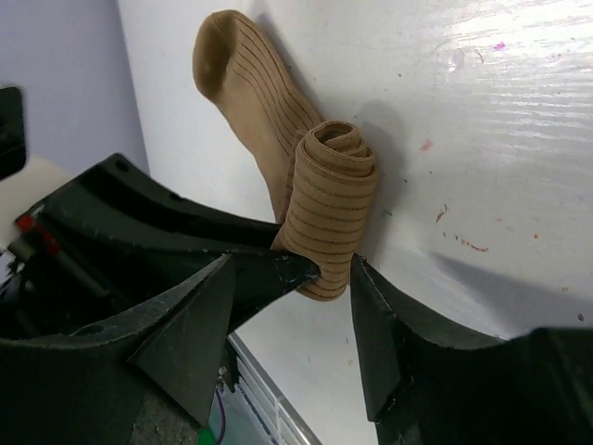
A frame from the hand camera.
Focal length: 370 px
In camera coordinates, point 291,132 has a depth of 207 millimeters.
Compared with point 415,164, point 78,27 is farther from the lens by 429 millimeters.
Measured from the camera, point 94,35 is 593 millimeters away.
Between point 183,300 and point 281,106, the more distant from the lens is point 281,106.
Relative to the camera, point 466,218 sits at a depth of 134 millimeters.
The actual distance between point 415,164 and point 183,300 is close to 104 millimeters.
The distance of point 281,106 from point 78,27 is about 563 millimeters.
